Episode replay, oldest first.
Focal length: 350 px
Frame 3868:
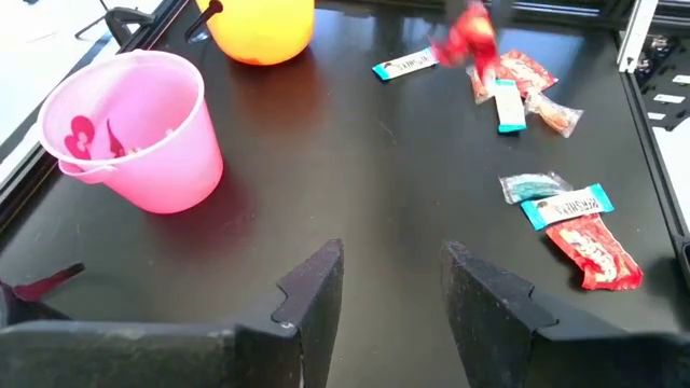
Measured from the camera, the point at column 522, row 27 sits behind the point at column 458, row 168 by 15 centimeters.
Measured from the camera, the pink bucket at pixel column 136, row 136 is 41 centimeters away.
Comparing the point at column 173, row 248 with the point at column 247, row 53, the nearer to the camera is the point at column 173, row 248.
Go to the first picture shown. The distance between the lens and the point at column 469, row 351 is 8 centimeters.
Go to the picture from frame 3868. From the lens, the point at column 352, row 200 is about 40 centimeters away.
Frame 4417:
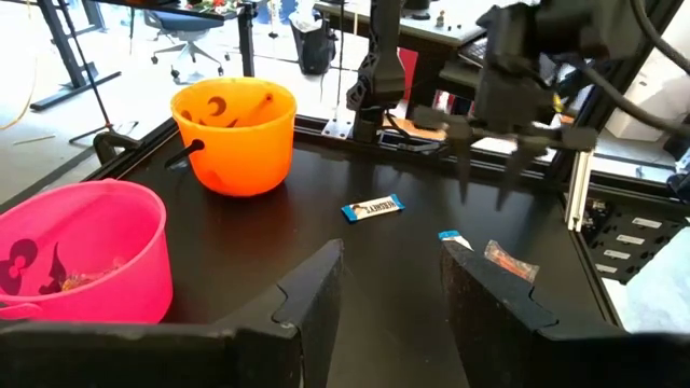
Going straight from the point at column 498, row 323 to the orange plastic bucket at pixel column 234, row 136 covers 42 centimeters.
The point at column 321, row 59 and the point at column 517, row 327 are 329 centimeters apart.
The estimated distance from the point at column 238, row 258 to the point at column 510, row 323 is 42 centimeters.
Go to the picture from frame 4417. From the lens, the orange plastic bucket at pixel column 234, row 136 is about 44 centimeters away.
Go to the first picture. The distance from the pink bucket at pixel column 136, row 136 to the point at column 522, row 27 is 60 centimeters.
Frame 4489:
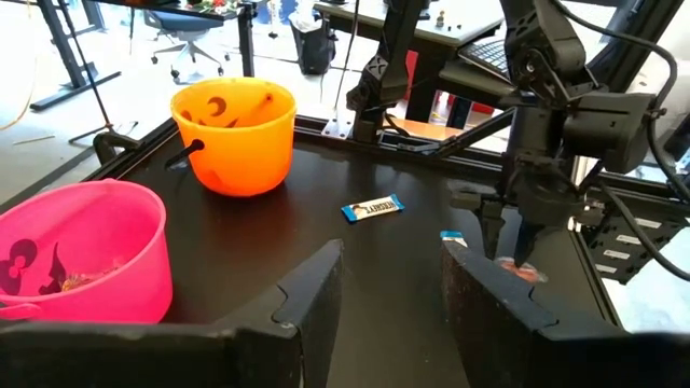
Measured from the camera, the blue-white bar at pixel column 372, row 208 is 54 centimeters away.
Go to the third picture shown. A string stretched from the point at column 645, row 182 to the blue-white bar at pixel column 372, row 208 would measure 54 centimeters.
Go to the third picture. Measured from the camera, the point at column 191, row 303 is 39 centimeters away.
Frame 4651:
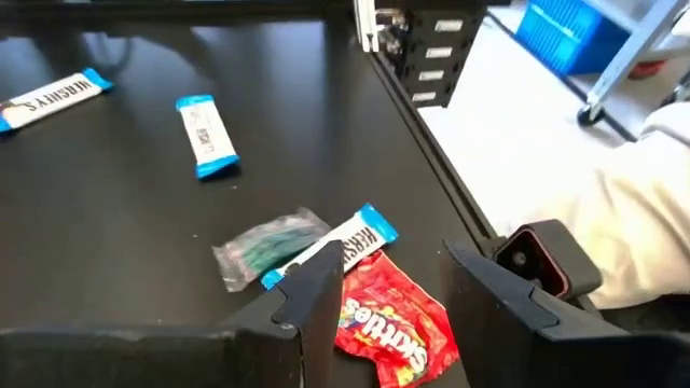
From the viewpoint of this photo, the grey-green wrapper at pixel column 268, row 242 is 23 centimeters away.
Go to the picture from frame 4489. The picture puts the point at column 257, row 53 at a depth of 338 centimeters.
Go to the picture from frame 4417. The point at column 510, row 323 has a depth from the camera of 6 centimeters.
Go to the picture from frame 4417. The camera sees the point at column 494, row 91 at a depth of 34 centimeters.
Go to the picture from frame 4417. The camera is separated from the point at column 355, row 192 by 57 centimeters.
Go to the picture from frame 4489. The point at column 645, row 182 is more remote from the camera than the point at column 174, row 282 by 24 centimeters.
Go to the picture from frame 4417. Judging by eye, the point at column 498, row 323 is 7 centimeters from the camera.
